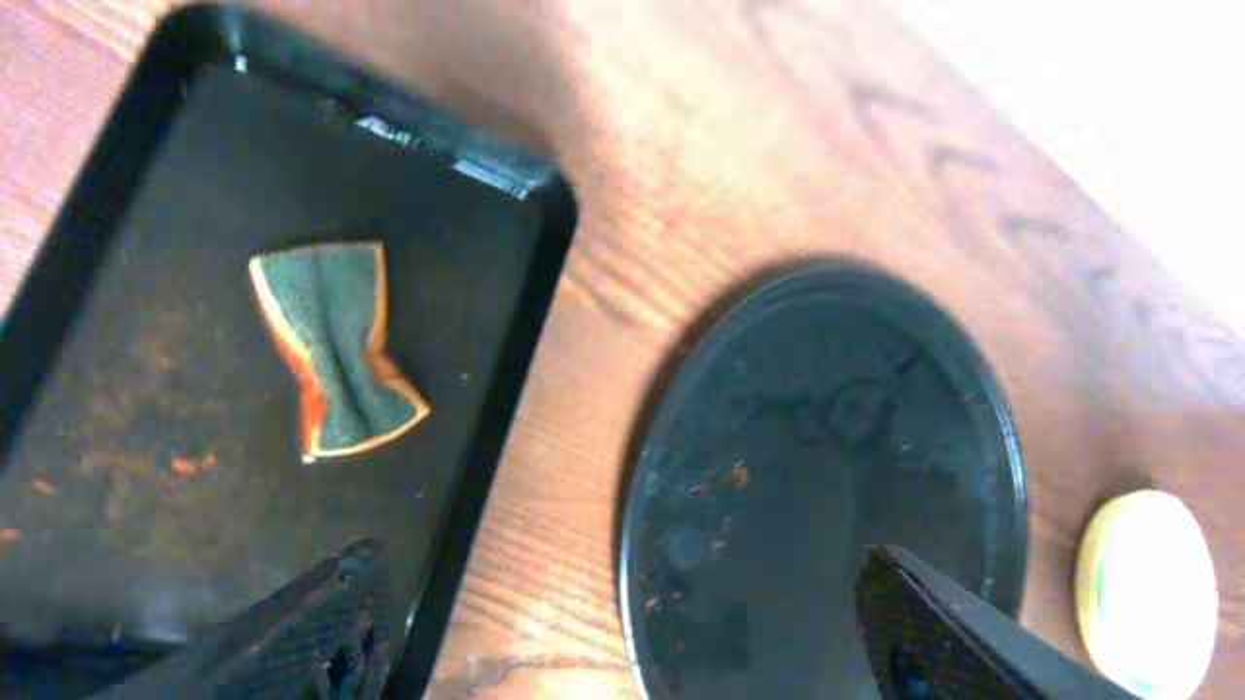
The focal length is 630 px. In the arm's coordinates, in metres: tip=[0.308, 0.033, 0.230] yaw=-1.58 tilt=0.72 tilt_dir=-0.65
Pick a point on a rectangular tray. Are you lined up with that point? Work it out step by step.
Rectangular tray: at (265, 152)
Going straight down, the gripper lands at: (392, 461)
Offset right in the picture ≈ -0.062 m
Offset up in the picture ≈ 0.142 m
Picture right, in the arm's axes = (cos(yaw), sin(yaw)) = (cos(-1.58), sin(-1.58)) = (-0.009, -1.000)
Picture up, in the arm's axes = (-sin(yaw), cos(yaw)) = (1.000, -0.009)
Move = offset right × picture right + offset up × picture up = -0.062 × (-0.009, -1.000) + 0.142 × (1.000, -0.009) = (0.143, 0.061) m
Goal = tip + move = (0.308, 0.033) + (0.143, 0.061) = (0.451, 0.094) m
Length of the move = √(0.143² + 0.061²) = 0.155 m
Lined up (within 0.02 m)? 0.155 ≥ 0.02, so no
